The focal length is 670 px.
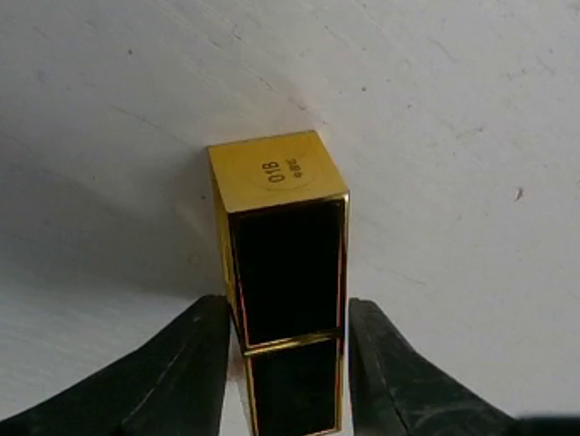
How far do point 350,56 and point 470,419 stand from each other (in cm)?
7.5

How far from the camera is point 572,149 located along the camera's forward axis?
15.6 cm

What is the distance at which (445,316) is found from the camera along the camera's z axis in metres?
0.18

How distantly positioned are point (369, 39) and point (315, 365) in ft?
0.23

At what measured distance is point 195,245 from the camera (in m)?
0.15

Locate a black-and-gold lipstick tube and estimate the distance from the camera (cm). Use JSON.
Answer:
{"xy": [279, 245], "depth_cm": 12.4}

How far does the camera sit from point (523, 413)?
0.23 meters

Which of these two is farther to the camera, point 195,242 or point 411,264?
point 411,264

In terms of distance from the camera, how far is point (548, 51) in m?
0.14

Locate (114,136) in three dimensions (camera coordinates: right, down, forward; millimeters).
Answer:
(-33, -15, 126)

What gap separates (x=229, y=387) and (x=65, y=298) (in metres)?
0.05

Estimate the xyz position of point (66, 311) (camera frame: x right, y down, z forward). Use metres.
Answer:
(-0.050, 0.021, 0.149)

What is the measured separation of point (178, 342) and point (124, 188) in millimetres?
38

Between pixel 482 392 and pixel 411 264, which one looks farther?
pixel 482 392

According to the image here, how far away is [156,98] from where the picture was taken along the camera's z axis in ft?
0.40

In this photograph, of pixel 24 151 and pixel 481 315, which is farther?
pixel 481 315

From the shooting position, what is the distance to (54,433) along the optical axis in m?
0.07

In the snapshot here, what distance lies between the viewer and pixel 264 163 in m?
0.13
